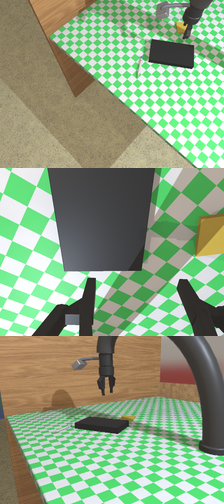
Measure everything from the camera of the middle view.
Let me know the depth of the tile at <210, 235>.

It's 28.6 centimetres away.

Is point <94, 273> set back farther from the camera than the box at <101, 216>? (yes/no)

yes

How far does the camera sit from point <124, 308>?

Roughly 38.6 centimetres from the viewpoint.

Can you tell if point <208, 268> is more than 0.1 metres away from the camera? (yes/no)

yes

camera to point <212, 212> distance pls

I'd estimate 27.4 centimetres.

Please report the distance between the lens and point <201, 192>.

The depth is 25.7 centimetres.

